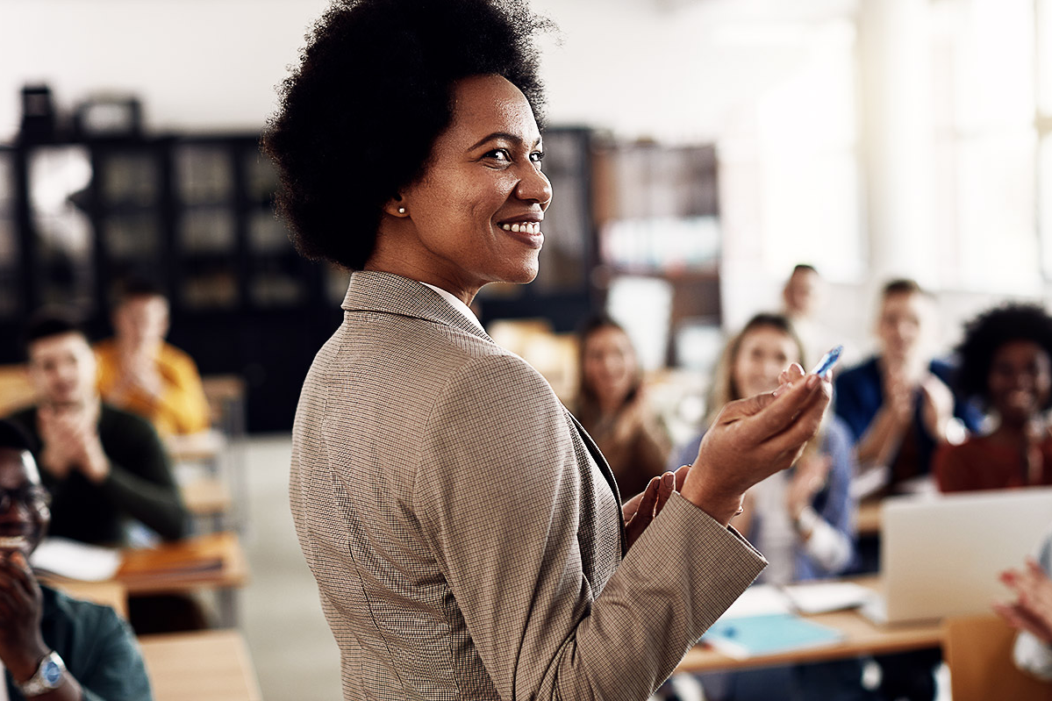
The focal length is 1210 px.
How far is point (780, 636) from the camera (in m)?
2.76
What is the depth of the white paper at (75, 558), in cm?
337.1
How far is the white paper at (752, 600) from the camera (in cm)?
303.1
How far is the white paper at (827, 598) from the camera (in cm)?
303.9
